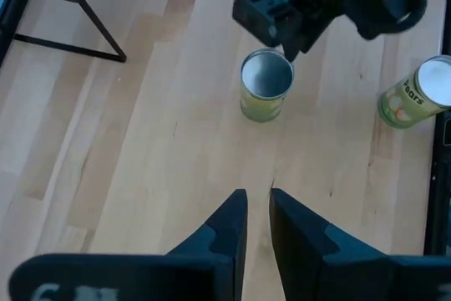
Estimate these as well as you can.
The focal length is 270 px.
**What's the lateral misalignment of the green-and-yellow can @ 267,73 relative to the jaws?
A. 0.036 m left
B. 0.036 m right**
B

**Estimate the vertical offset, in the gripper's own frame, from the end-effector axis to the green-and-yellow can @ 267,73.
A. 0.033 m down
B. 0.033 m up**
B

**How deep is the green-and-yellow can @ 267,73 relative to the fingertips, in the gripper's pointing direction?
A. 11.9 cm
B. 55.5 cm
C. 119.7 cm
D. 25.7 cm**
D

